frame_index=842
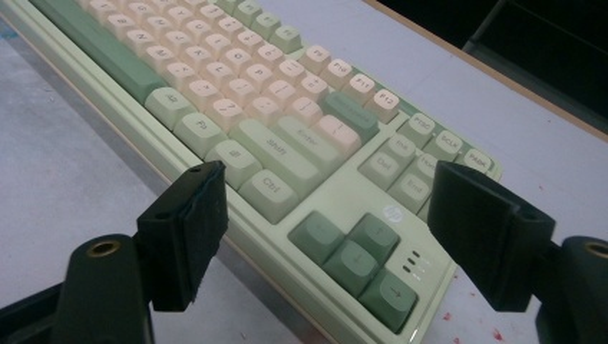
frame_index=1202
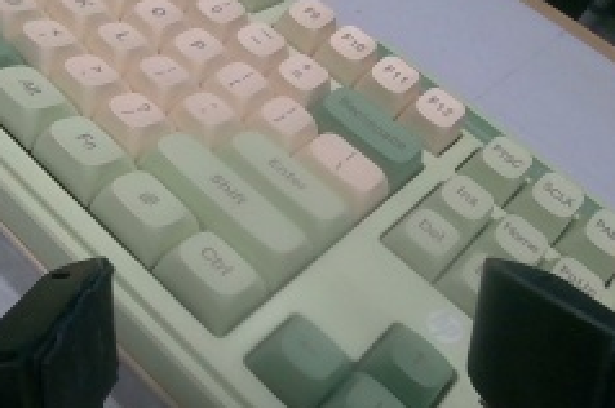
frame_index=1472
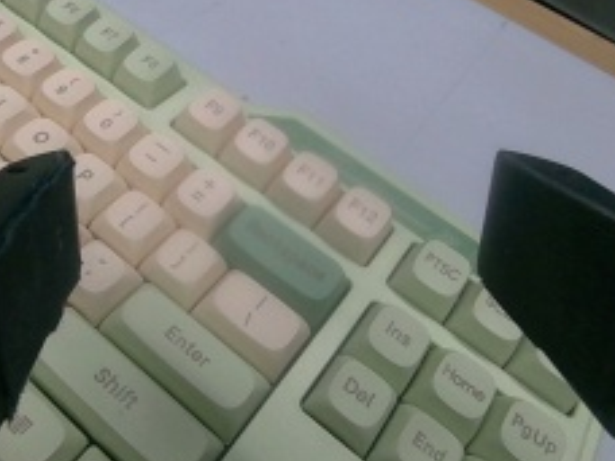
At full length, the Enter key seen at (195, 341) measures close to 3.9 cm.
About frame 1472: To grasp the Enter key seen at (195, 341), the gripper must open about 1.6 cm.
